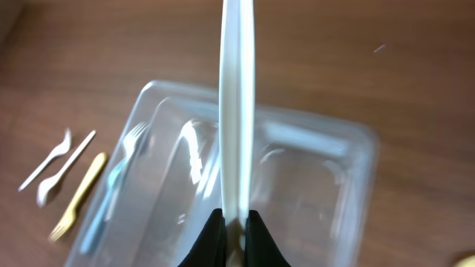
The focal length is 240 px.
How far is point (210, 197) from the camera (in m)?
0.333
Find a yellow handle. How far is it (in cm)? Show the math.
Position in the image: (98, 164)
Endpoints: (67, 209), (105, 153)
Span in pixels = sqrt((105 - 67)**2 + (209 - 153)**2) = 68 px
Physical span ~ 11.5 cm
Depth = focal length * physical span / span in pixels = 240 * 11.5 / 68 = 40.6 cm
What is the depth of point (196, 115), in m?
0.384
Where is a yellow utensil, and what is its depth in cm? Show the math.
Position in the image: (68, 218)
Endpoints: (55, 240), (105, 154)
Span in pixels = sqrt((105 - 55)**2 + (240 - 154)**2) = 99 px
Physical span ~ 16.5 cm
Depth = focal length * physical span / span in pixels = 240 * 16.5 / 99 = 40.0 cm
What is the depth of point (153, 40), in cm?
47.2
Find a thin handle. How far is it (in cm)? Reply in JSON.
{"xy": [71, 159], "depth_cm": 44.7}
